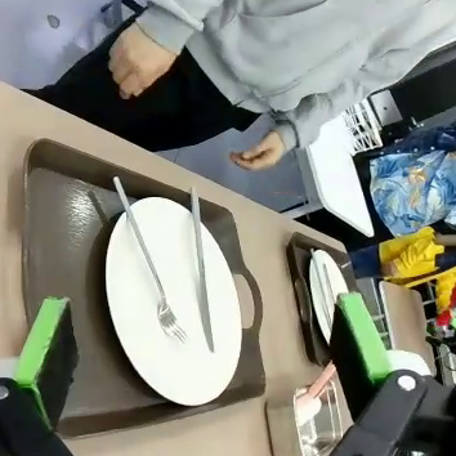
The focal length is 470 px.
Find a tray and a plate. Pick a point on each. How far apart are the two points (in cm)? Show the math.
Tray: pixel (74, 210), depth ≈ 48.7 cm
Plate: pixel (182, 371), depth ≈ 51.8 cm
Offset in the image plane ≈ 22.3 cm
Depth offset = 51.8 - 48.7 = 3.1 cm
Distance = sqrt(offset in the image plane^2 + depth offset^2) = sqrt(22.3^2 + 3.1^2) = 22.5 cm
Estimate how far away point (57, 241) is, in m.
0.45
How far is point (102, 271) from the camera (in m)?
0.49
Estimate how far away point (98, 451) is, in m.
0.39
